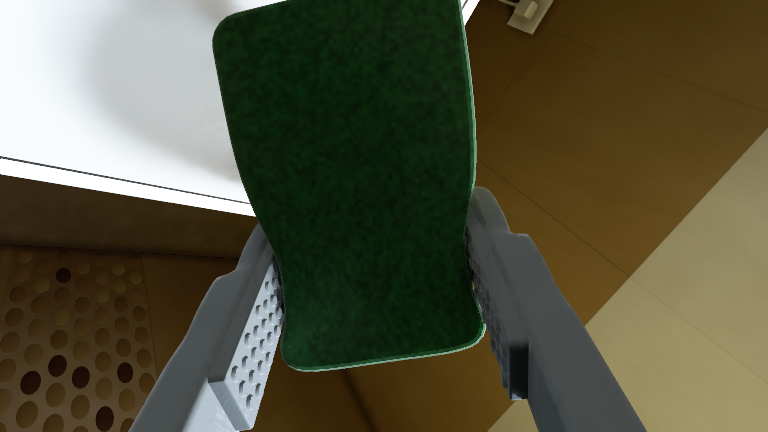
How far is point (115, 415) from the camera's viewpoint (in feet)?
2.862

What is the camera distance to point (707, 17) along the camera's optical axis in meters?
0.691

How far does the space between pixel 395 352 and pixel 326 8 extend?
0.089 metres

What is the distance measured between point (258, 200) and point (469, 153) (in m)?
0.055

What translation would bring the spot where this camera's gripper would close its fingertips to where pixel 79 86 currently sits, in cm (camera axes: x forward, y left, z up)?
(12.4, 19.2, 8.0)

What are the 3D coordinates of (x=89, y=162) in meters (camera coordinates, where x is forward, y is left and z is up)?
(0.287, 0.209, 0.038)

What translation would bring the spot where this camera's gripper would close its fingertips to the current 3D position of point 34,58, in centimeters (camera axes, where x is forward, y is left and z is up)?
(10.5, 20.4, 9.1)

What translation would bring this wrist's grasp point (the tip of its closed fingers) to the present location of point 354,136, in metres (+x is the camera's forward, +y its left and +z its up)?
(-0.033, 0.005, 0.018)

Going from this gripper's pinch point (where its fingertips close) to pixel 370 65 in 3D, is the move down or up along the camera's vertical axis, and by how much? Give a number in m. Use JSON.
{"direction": "up", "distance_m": 0.035}

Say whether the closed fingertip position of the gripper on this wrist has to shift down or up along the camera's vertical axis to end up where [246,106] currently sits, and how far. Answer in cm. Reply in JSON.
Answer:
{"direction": "up", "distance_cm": 2.6}

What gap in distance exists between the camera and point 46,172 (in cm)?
27.8

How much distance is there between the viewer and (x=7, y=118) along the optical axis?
25.0cm

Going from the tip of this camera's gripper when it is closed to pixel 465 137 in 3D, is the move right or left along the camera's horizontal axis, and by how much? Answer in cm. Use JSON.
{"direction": "right", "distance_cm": 2.3}

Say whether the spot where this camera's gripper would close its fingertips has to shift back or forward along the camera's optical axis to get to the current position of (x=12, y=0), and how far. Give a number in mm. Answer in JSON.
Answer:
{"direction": "forward", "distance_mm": 87}

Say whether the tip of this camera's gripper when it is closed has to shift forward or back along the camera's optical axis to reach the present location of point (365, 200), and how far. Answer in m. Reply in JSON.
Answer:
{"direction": "back", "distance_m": 0.033}

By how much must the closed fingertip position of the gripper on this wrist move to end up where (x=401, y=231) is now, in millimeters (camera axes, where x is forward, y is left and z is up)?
(-34, -7, -6)

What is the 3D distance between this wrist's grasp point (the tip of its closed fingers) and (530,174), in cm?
83.7

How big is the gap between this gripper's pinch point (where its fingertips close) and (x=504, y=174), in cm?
86.8

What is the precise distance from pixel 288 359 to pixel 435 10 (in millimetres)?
95

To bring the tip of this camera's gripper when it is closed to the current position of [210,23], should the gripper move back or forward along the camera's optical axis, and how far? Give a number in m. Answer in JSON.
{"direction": "forward", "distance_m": 0.138}
